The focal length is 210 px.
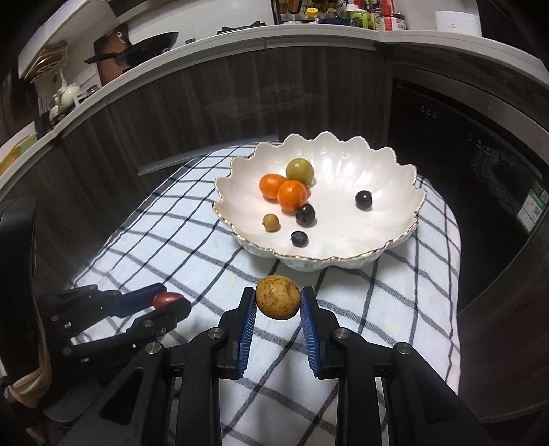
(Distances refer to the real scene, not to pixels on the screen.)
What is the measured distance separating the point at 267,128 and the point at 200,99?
24.8cm

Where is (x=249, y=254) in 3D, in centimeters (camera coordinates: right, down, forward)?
(-3.7, 2.3, 27.4)

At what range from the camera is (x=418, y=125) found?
444mm

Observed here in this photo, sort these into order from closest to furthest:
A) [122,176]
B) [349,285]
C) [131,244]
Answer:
[349,285], [131,244], [122,176]

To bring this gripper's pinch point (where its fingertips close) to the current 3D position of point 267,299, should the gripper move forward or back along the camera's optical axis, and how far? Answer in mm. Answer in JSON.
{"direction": "back", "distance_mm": 20}

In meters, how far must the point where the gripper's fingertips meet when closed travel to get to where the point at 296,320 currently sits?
0.093

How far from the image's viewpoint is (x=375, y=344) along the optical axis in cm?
7.3

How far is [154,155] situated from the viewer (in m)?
0.666

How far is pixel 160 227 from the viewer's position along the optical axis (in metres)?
0.335

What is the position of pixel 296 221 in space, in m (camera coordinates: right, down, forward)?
(0.026, -0.022, 0.297)

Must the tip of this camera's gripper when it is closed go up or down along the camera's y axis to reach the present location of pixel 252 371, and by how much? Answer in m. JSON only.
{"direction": "down", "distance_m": 0.092}

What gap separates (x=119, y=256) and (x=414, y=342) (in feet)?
1.458

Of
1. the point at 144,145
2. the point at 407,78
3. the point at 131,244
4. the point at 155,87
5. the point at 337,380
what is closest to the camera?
the point at 337,380

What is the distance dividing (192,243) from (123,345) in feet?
0.751

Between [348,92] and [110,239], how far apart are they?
781 mm

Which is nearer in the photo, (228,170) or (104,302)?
(104,302)

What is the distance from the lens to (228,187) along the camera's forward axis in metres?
0.300

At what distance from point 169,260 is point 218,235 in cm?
8.3

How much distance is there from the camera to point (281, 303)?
0.354 feet

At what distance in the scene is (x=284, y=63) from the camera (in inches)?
19.02

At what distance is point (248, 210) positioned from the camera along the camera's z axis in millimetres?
309

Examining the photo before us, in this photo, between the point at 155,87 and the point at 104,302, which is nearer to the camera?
the point at 104,302

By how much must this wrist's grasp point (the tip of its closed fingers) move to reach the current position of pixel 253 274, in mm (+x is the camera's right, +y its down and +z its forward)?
(-30, 9, 124)

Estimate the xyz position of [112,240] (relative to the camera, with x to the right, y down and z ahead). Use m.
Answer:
(-0.324, 0.007, 0.323)

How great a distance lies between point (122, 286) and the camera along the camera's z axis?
255mm

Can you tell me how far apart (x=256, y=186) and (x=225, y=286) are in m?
0.176

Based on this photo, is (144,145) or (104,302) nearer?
(104,302)
